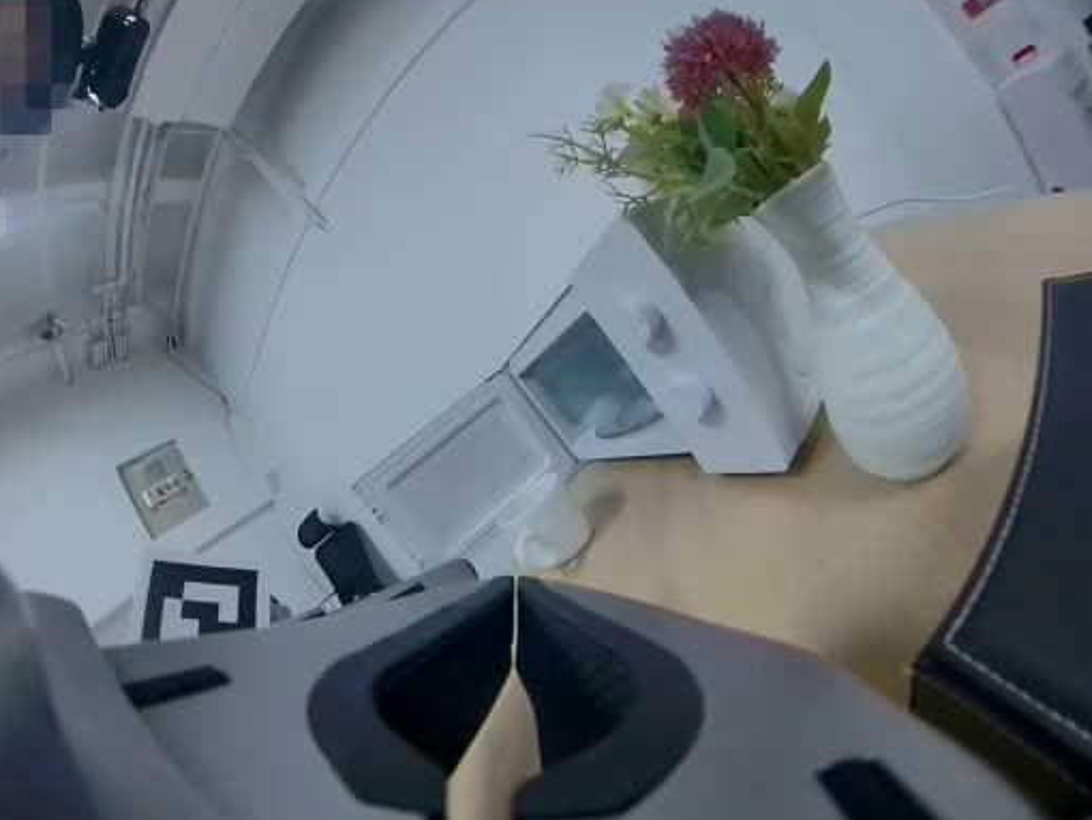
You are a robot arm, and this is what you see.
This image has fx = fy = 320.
To fit around the white cup, the fingers should spread 85 millimetres.
In this photo, of the white cup and the white microwave, the one closer to the camera is the white microwave.
